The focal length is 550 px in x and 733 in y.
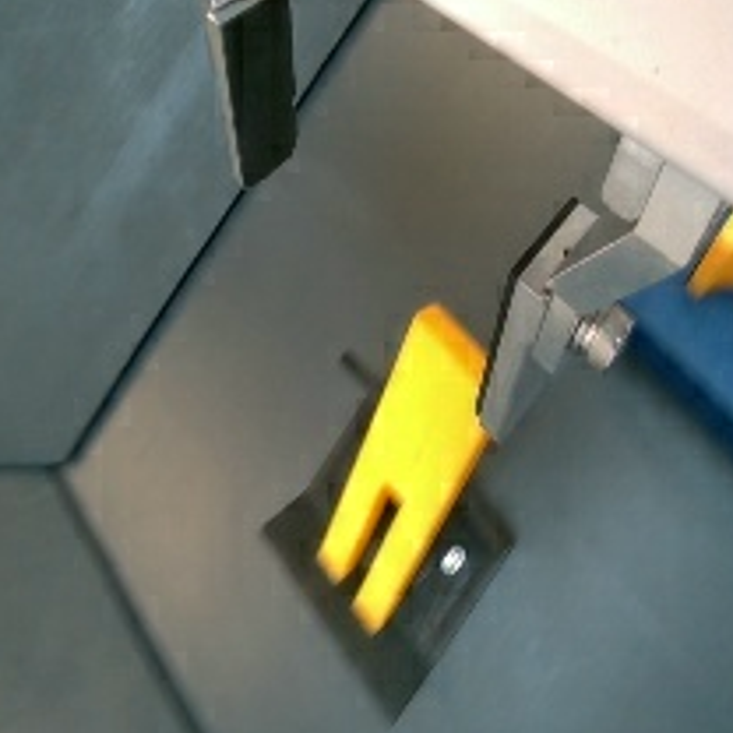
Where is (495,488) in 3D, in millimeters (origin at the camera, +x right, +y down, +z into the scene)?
(82, 58, 353)

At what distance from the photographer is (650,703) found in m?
0.311

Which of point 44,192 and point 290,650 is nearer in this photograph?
point 290,650

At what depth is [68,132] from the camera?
1.289ft

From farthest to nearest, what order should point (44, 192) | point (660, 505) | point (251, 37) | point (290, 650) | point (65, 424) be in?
point (65, 424) → point (44, 192) → point (290, 650) → point (660, 505) → point (251, 37)

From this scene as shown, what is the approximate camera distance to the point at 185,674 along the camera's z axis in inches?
15.43

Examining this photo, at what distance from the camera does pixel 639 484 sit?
0.330 meters

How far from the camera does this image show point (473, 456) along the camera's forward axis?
26.9 centimetres

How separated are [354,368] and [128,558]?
0.233m

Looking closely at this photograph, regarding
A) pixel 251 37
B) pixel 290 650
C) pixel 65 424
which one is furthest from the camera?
pixel 65 424

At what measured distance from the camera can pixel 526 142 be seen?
1.254ft

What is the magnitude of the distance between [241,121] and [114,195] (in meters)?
0.306

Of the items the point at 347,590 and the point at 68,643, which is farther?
the point at 68,643

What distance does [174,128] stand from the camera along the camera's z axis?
16.17 inches

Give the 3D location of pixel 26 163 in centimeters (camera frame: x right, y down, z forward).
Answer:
(-24.8, -11.1, 39.0)

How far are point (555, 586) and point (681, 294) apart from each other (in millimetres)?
144

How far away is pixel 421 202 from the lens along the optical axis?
397mm

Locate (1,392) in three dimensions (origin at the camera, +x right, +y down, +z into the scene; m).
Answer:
(-0.288, 0.016, 0.420)

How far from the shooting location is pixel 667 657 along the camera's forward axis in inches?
12.30

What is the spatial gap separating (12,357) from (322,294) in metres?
0.246

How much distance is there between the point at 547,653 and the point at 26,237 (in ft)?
1.382

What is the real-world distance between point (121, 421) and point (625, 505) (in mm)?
372

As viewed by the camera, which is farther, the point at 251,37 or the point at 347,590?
the point at 347,590
